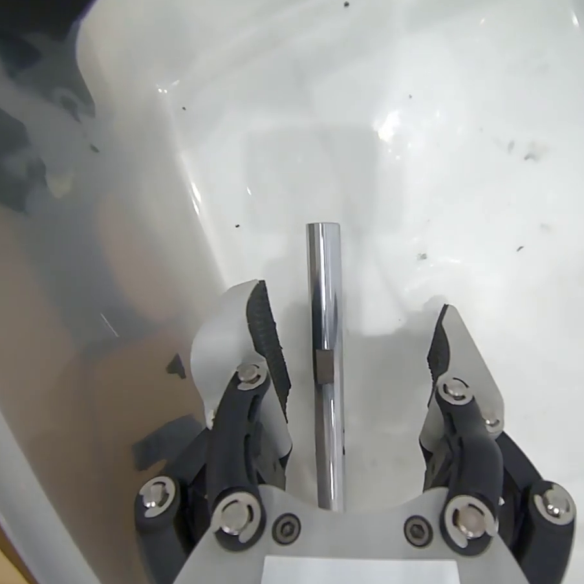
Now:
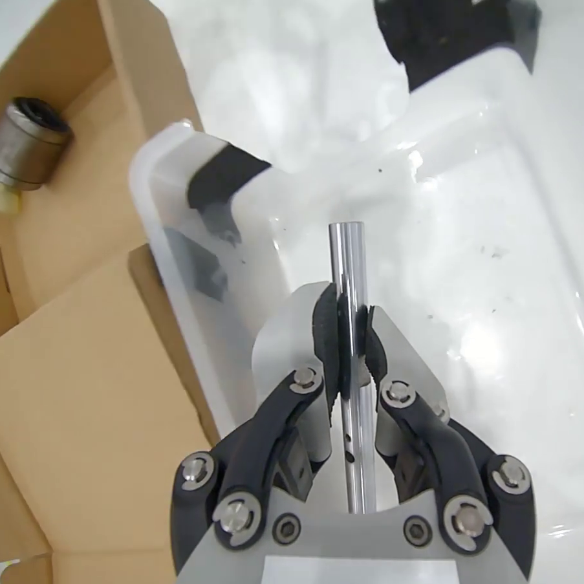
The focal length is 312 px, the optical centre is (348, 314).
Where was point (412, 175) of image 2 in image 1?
[401, 18]
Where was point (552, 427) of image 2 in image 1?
out of view
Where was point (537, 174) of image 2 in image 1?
out of view
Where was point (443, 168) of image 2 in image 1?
[453, 6]
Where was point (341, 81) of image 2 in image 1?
out of view
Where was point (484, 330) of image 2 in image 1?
[502, 278]
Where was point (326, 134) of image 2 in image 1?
out of view
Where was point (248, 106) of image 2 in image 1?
out of view
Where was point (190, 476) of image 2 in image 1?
on the gripper
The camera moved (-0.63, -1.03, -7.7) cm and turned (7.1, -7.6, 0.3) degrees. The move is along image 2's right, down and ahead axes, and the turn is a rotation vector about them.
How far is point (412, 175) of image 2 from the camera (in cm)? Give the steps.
Same point in image 1: (401, 18)
Lens distortion: too large to triangulate
Depth by eye ~ 19.9 cm
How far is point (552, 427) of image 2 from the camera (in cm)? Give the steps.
Same point in image 1: out of view, so can't triangulate
Depth by eye ~ 18.6 cm
